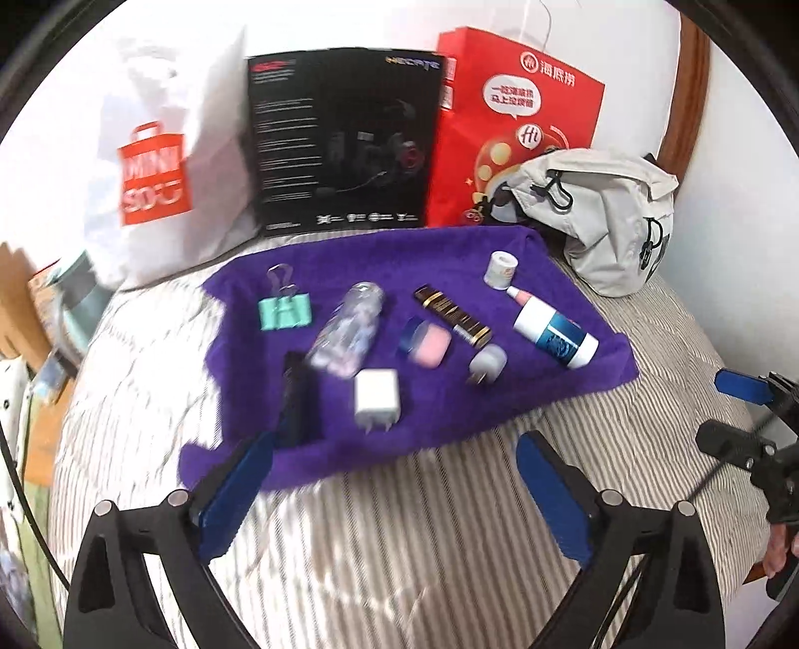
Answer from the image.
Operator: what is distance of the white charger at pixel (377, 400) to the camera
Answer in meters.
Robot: 0.190
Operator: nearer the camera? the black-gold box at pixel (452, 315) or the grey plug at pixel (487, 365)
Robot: grey plug
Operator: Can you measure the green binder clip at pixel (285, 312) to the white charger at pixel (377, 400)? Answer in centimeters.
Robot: 11.9
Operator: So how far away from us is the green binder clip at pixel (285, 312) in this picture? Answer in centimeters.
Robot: 24.9
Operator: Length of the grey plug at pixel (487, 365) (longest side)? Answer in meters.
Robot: 0.035
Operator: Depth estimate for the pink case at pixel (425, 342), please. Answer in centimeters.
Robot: 23.2
